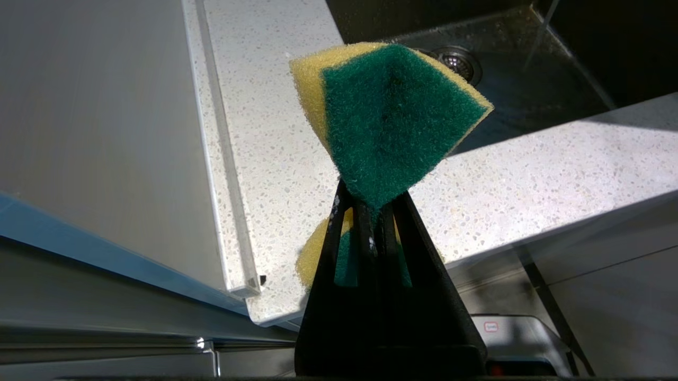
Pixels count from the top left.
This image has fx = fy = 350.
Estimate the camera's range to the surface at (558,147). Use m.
0.347

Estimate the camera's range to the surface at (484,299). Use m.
1.030

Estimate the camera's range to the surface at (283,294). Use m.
0.299

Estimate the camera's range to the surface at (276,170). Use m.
0.349

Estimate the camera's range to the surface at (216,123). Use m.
0.325

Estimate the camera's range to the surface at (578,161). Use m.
0.340

